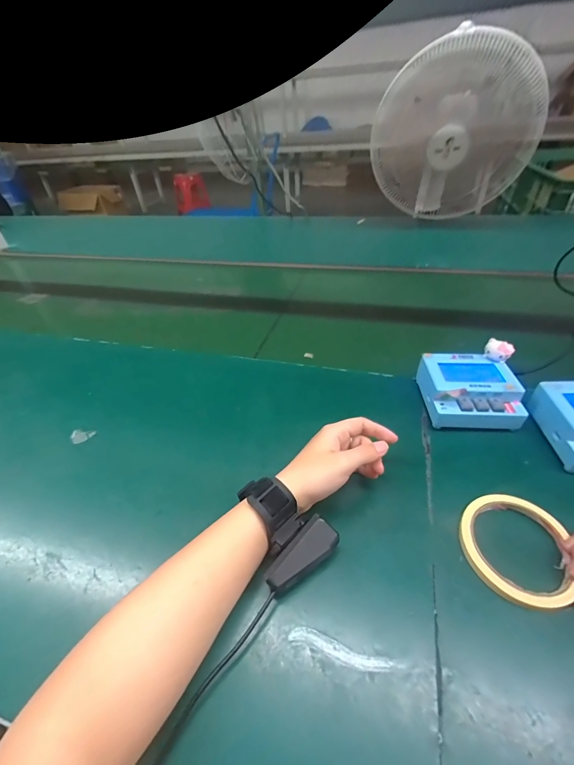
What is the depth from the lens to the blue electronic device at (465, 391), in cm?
41.4
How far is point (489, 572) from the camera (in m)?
0.287
